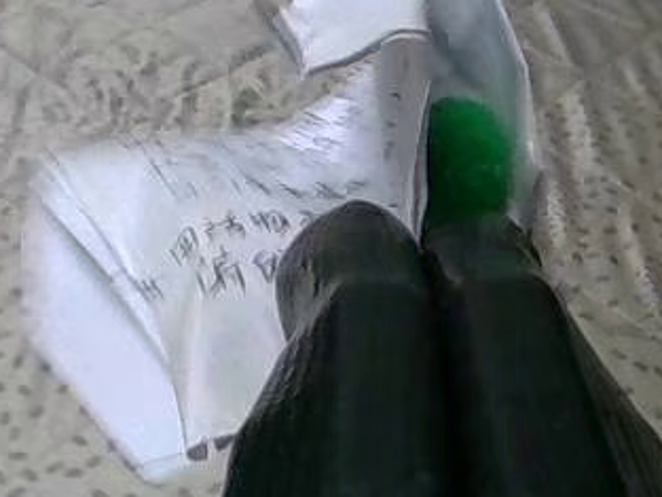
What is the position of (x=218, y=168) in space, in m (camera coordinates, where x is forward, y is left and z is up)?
(0.136, 0.018, 0.013)

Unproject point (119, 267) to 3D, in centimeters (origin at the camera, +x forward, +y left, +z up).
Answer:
(12.7, 3.1, -0.3)

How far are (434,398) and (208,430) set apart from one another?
0.056 meters

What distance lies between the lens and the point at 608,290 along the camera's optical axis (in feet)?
1.620

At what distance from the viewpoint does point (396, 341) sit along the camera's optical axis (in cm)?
7.0

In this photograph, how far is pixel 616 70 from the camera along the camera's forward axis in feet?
2.129

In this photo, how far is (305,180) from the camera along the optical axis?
0.135 metres

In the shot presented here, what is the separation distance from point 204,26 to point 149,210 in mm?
576

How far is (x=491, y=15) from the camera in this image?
0.417ft

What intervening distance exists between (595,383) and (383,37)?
0.065 meters

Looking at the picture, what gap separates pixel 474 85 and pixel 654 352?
38.9 cm

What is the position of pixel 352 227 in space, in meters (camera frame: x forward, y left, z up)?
(0.093, -0.002, 0.002)

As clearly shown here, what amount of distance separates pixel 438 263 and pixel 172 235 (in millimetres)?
56

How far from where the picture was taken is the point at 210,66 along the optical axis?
64.1 cm

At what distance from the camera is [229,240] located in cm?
13.1

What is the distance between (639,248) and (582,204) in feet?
0.154

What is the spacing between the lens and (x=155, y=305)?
125 millimetres

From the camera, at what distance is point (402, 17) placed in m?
0.121
